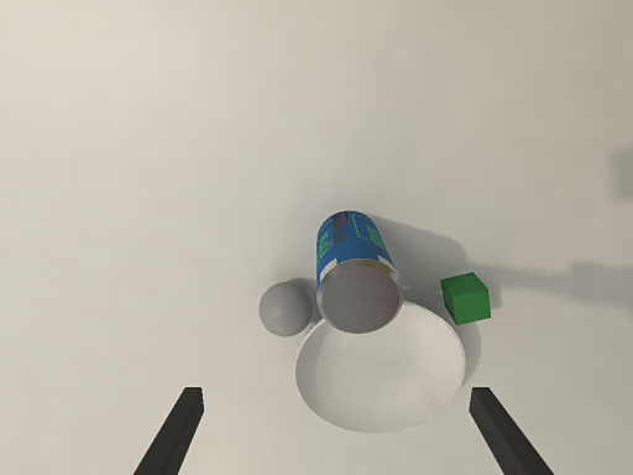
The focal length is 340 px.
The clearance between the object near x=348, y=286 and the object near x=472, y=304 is 3.3 in.
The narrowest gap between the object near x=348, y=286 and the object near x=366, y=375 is 0.8 in.
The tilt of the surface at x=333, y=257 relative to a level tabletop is 90 deg.
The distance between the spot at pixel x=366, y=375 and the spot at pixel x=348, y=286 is 9.2 in.
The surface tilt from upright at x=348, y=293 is 90 deg.
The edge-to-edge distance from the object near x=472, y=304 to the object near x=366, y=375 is 0.3 in.
